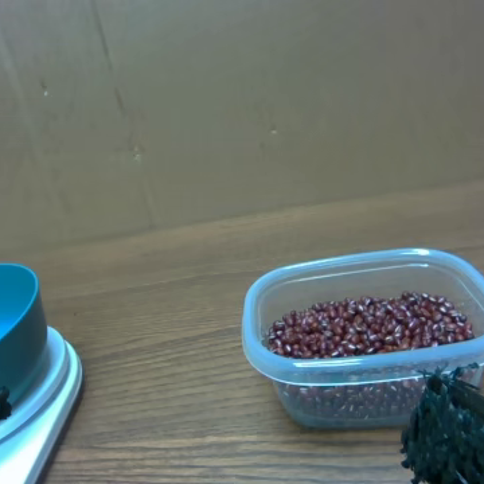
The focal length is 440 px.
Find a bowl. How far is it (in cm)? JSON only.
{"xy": [355, 391], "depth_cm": 25.1}
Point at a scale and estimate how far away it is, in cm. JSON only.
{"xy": [27, 432], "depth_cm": 31.1}
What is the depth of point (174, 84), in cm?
56.3
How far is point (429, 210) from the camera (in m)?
0.526
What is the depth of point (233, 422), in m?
0.308
